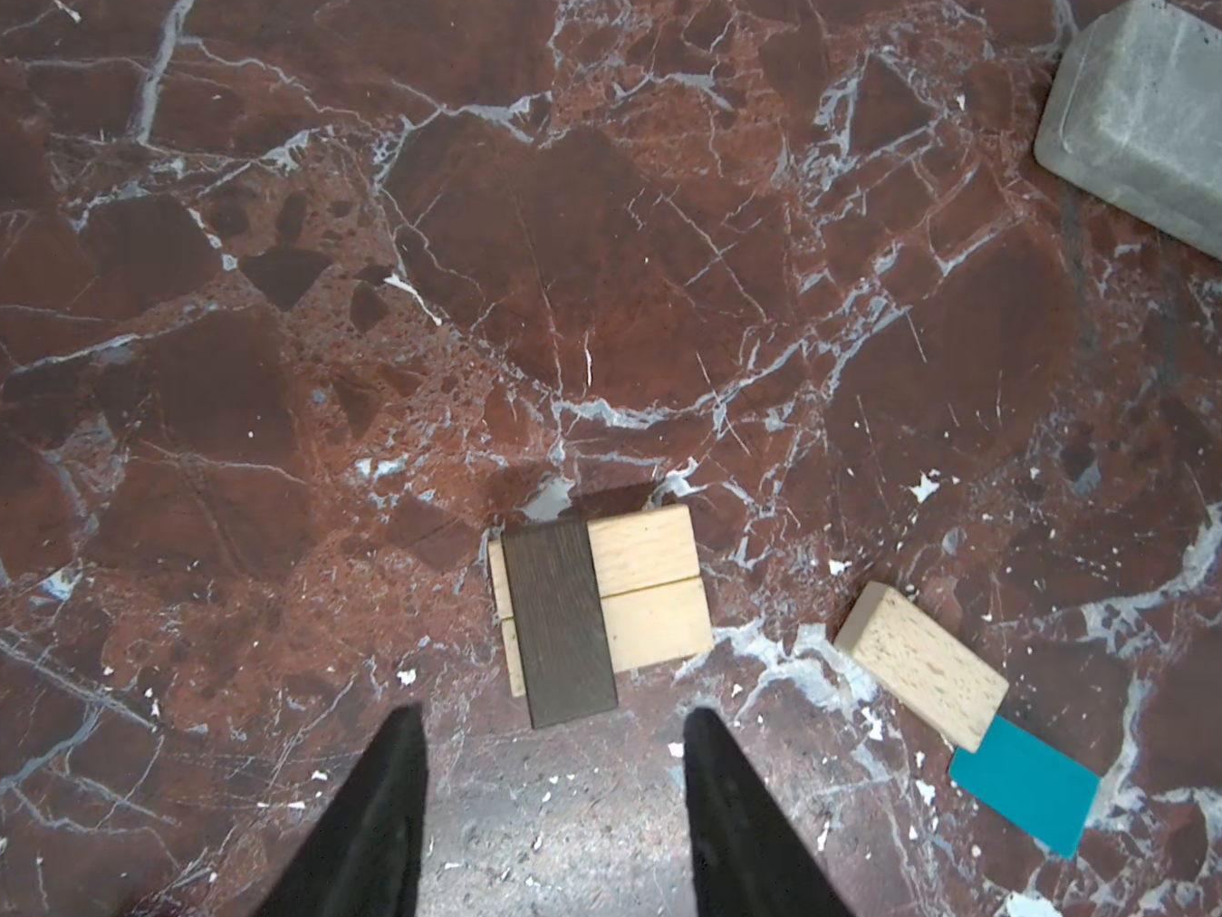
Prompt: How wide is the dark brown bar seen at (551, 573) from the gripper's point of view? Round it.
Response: 0.03 metres

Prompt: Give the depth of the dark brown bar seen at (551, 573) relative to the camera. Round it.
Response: 0.20 metres

